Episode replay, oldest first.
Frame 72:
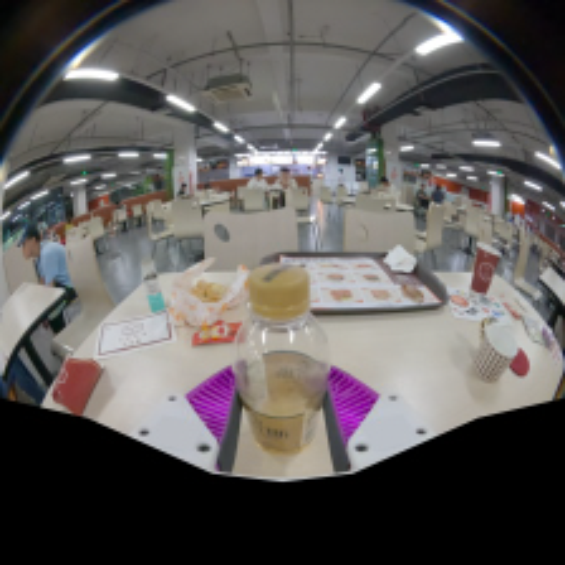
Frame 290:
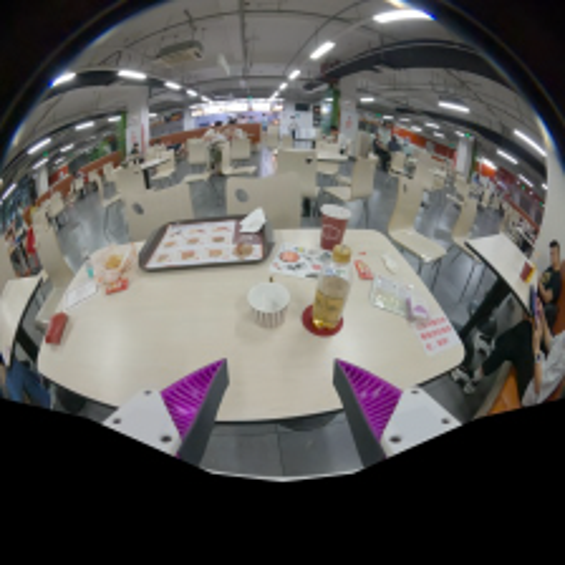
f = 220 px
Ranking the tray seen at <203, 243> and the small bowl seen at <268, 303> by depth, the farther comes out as the tray.
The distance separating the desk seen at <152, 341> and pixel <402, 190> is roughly 159 centimetres.
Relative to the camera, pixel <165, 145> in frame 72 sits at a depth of 542 centimetres.
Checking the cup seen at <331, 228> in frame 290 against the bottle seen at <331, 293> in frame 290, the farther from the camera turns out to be the cup.
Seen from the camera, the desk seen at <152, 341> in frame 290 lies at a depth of 39 centimetres.
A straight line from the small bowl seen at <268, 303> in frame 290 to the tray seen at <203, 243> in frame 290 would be 33 centimetres long.
